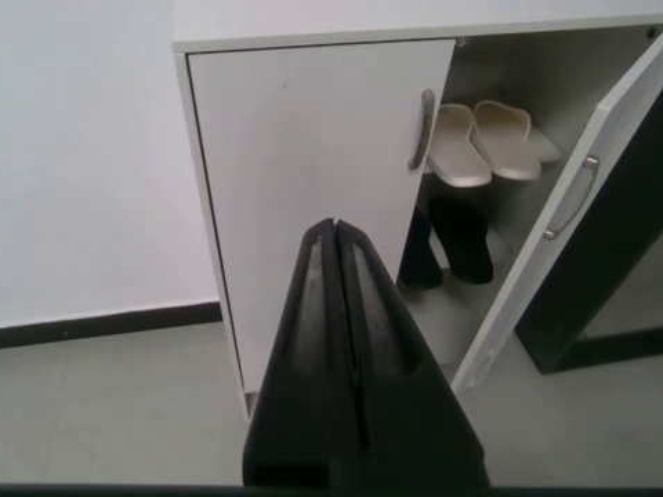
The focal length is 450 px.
Between the black slippers at pixel <452, 249> and the spot at pixel <214, 250>, the distance is 427mm.
Between the black slippers at pixel <452, 249> and the spot at pixel <399, 22>, the object deeper in the scene is the black slippers at pixel <452, 249>.
For the spot at pixel <453, 33> versus the spot at pixel <413, 129>, closer to the camera is the spot at pixel <453, 33>.
